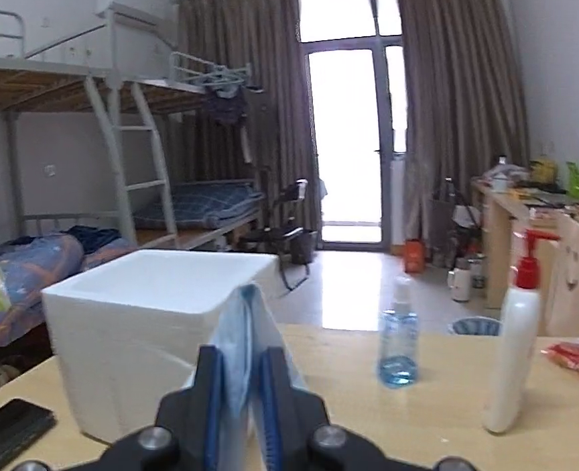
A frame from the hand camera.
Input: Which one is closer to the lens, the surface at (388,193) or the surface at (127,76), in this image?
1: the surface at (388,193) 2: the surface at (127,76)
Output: 2
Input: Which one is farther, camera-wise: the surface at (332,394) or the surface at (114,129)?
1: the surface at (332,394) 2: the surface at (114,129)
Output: 2
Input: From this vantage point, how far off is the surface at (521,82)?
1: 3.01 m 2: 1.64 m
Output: 1
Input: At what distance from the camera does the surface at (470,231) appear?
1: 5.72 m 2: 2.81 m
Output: 2
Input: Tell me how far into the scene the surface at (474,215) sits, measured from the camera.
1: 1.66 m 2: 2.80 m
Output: 2
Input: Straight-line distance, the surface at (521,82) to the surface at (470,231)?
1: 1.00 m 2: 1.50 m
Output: 2
